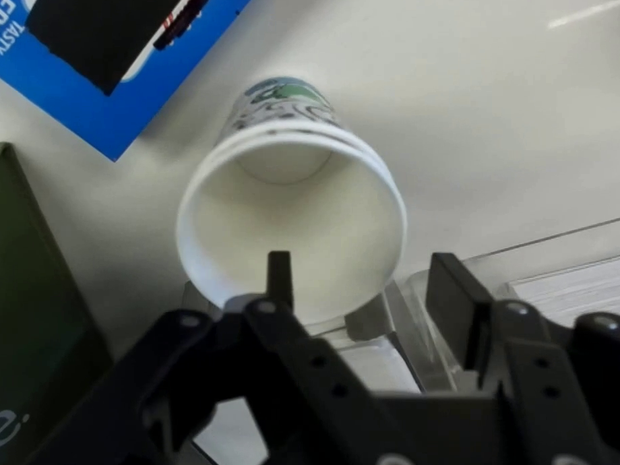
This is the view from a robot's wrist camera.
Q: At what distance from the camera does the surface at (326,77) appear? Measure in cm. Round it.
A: 28 centimeters.
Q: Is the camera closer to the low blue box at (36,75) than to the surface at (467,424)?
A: Nope.
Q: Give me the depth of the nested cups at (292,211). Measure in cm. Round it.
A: 27 centimeters.
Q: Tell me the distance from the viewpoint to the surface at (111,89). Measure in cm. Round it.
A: 23 centimeters.
